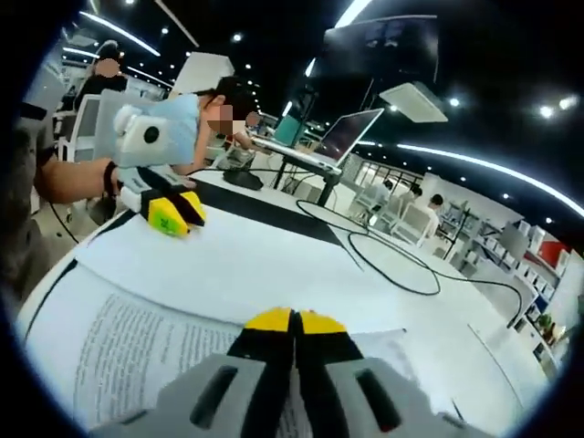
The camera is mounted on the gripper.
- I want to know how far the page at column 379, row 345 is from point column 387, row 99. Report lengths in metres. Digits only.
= 3.742
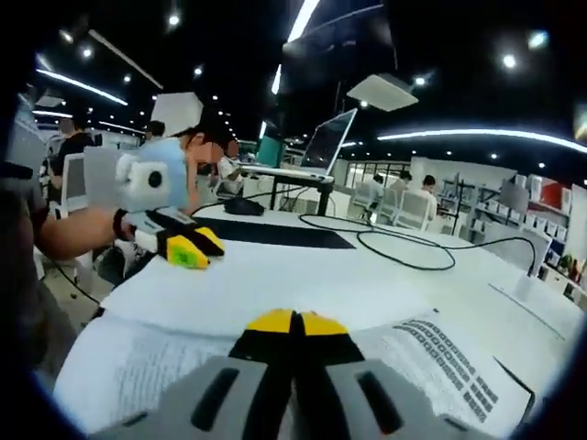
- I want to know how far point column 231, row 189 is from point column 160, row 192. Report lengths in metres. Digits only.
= 2.286
